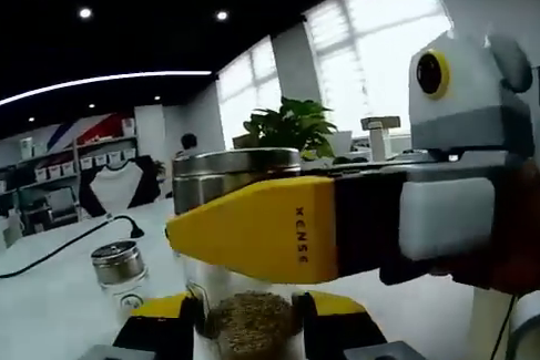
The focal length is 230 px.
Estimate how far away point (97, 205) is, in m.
1.03
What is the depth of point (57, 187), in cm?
359.5
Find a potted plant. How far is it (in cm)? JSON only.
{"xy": [289, 127], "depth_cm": 86.2}
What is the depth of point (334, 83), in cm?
232.8
